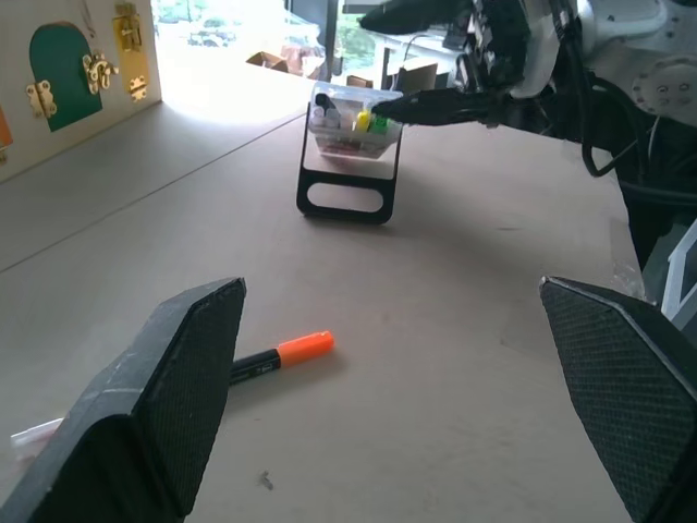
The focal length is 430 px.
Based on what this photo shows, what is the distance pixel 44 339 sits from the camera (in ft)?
0.70

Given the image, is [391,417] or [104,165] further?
[104,165]

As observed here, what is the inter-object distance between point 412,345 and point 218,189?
214mm

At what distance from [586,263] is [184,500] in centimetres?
35.0

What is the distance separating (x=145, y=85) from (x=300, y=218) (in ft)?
0.90

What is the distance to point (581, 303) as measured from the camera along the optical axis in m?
0.08

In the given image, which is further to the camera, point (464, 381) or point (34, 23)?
point (34, 23)

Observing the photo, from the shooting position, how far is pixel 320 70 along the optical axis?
1.39m

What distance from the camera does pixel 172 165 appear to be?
38.3cm

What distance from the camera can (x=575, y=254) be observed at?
34.9 centimetres

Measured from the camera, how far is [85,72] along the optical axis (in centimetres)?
37.7

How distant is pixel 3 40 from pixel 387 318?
328mm

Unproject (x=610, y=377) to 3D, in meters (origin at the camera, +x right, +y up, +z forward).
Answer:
(0.045, -0.020, 0.073)

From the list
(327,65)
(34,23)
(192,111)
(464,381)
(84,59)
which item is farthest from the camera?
(327,65)

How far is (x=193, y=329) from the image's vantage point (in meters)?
0.07

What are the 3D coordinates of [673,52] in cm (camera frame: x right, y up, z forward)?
(20.8, 13.5, 27.3)

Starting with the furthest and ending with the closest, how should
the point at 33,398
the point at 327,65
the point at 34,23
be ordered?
1. the point at 327,65
2. the point at 34,23
3. the point at 33,398

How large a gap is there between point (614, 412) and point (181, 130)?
1.513 feet

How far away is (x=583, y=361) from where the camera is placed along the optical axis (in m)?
0.08

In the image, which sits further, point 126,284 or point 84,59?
point 84,59

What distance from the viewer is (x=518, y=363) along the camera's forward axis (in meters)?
0.24

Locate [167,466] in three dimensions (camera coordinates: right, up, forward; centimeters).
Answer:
(-2.7, -3.0, 6.3)

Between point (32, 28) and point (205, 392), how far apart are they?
380 millimetres
